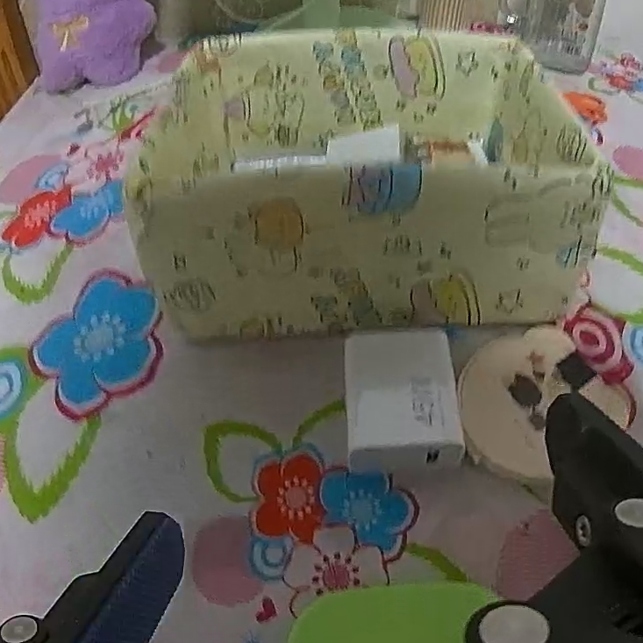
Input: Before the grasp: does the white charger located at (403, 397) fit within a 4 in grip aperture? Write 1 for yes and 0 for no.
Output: 1
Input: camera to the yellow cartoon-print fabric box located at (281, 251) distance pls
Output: About 20.8 cm
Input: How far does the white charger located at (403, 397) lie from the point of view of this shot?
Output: About 21.9 cm
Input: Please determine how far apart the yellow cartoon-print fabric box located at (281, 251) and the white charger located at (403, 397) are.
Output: About 7.7 cm
